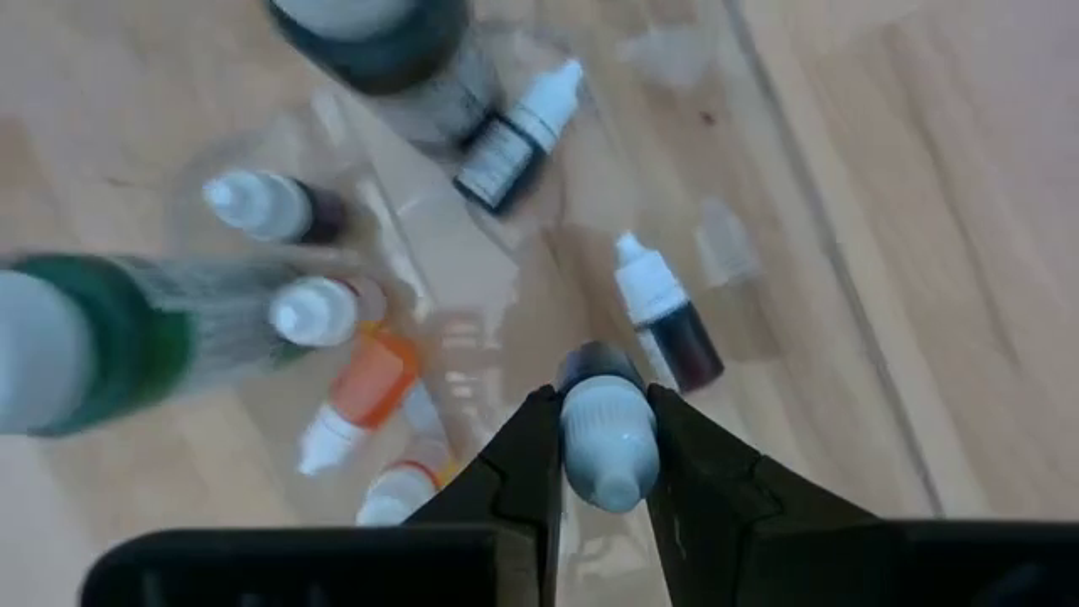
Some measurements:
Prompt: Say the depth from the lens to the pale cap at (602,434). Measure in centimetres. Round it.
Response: approx. 8 centimetres

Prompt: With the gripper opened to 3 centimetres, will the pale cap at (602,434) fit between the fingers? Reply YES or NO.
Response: YES

